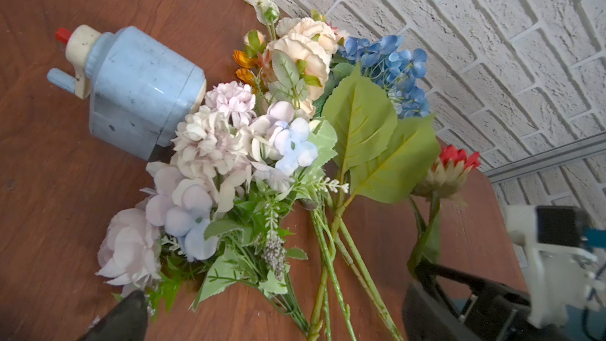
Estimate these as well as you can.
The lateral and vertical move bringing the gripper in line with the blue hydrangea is 177 mm right and 18 mm up.
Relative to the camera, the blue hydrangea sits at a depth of 377 mm.
